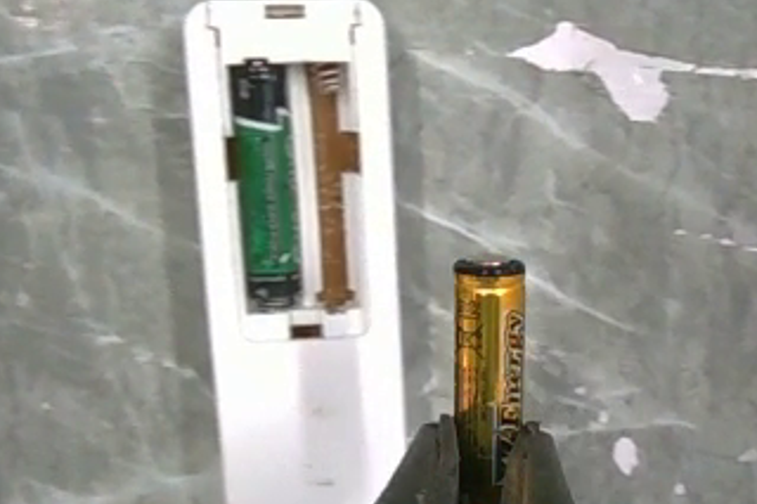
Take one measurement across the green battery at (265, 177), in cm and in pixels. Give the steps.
Physical size ≈ 4.5 cm
Endpoints: (254, 59), (278, 309)
Size in pixels = √((278 - 254)² + (309 - 59)²) = 251 px
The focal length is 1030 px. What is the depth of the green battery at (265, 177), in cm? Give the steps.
Depth = focal length · physical size / size in pixels = 1030 · 4.5 / 251 = 18.5 cm
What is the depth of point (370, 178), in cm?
18.8
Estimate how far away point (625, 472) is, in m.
0.229
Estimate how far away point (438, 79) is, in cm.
20.6
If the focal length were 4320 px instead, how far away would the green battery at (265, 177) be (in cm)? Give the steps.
Depth = focal length · physical size / size in pixels = 4320 · 4.5 / 251 = 77.5 cm
